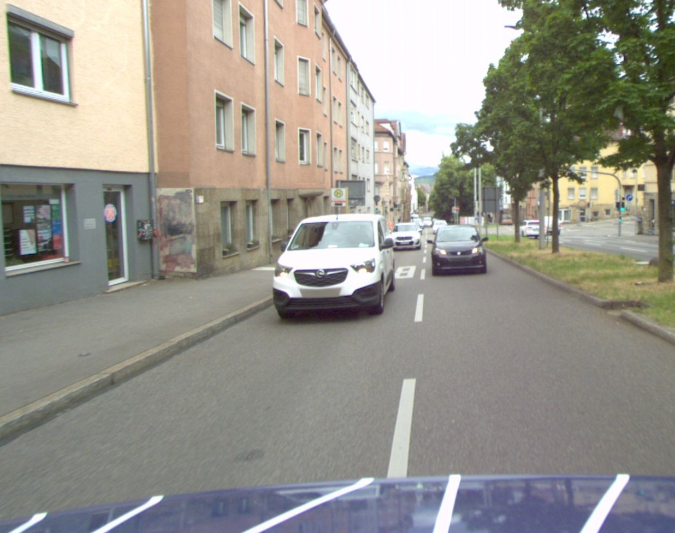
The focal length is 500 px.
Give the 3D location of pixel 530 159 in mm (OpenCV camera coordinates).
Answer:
(7287, -3994, 17383)

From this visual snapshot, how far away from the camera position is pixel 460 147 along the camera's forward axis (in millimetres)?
24459

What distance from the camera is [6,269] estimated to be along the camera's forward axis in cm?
997

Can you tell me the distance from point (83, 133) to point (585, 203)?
240 feet

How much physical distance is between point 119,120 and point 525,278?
10.3 metres

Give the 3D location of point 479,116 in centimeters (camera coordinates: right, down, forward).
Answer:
(802, -843, 2643)

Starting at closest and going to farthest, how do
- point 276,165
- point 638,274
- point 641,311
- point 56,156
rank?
point 641,311, point 56,156, point 638,274, point 276,165

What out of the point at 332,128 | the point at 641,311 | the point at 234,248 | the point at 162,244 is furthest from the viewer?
the point at 332,128

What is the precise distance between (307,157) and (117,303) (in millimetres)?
12941

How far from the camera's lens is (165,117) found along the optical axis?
12807mm

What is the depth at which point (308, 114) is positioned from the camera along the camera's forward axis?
22.2 metres

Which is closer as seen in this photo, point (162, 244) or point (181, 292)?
point (181, 292)

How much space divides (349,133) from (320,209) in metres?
10.9

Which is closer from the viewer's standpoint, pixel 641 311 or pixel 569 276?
pixel 641 311

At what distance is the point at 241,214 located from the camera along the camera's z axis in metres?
16.0

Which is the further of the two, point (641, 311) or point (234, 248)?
point (234, 248)

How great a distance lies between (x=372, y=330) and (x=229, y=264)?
25.7ft

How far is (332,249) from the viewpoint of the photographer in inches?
416

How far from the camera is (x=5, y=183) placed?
370 inches

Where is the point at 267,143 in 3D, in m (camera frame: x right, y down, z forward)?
(-2.20, -4.32, 18.14)

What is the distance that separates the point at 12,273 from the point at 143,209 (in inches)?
130

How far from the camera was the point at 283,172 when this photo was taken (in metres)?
20.3

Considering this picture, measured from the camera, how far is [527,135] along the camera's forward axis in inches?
640
